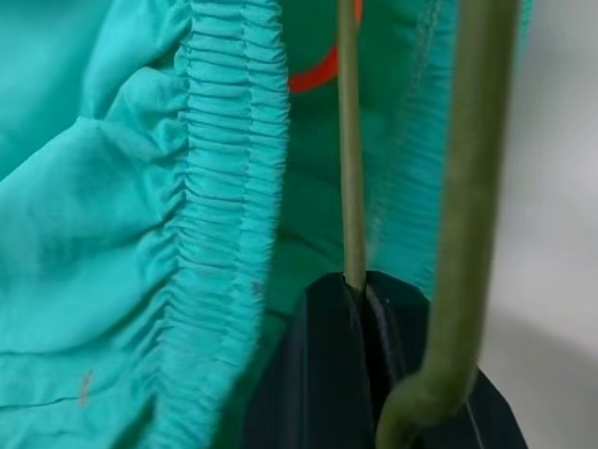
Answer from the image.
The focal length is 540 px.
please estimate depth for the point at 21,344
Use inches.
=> Around 4.4 inches
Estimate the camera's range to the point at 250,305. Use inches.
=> Around 3.5 inches
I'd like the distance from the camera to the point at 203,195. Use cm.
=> Around 9.0 centimetres
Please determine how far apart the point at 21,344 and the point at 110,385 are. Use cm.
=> Around 2.5 centimetres
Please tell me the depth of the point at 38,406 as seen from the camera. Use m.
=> Around 0.109 metres
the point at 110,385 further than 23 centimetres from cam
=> Nope
